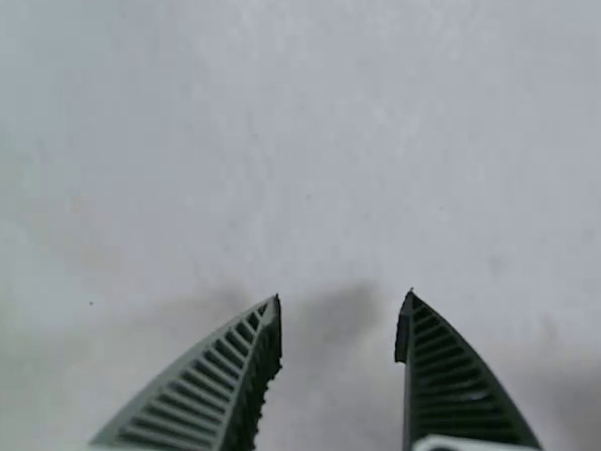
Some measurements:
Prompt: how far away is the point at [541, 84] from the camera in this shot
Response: 6.0 inches.

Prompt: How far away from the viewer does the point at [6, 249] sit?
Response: 5.7 inches.

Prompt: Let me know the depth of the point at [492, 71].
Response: 6.0 inches.

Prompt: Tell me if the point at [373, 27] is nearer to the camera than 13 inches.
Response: Yes.

